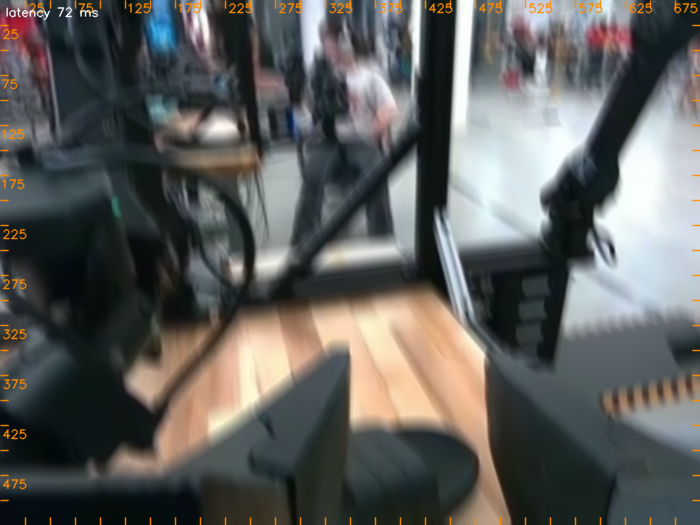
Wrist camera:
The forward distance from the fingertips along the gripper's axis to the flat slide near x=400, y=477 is 200 mm.
